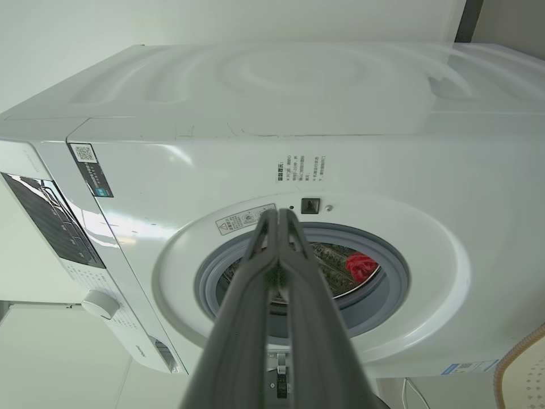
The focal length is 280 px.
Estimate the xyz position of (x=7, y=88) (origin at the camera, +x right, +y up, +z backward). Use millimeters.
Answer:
(-781, 342, -798)

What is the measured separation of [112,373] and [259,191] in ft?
4.052

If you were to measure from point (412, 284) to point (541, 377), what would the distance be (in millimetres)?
276

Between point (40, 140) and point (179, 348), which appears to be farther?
point (179, 348)

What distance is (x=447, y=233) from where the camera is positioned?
35.0 cm

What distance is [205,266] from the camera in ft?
1.349

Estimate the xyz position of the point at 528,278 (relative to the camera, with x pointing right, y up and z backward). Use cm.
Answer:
(37.8, -11.0, -40.0)

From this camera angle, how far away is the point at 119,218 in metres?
0.333

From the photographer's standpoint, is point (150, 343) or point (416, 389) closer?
point (150, 343)

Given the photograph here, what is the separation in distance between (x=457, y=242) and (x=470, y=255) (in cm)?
3.6

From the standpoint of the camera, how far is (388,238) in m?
0.377

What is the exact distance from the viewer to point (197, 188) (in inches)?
11.84

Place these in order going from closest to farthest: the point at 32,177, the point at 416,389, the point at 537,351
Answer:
the point at 32,177 < the point at 537,351 < the point at 416,389

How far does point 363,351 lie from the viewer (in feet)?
1.917

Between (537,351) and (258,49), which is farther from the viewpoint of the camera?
(258,49)

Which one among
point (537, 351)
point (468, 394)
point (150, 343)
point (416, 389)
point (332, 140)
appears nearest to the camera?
point (332, 140)

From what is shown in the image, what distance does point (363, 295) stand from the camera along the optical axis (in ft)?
1.871

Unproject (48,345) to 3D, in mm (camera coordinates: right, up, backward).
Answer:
(-985, -621, -1213)

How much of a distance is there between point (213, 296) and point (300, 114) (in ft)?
1.051

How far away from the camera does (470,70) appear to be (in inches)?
17.92

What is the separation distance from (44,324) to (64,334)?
0.465 feet

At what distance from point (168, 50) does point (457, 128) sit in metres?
0.578

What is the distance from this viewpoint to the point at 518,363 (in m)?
0.435
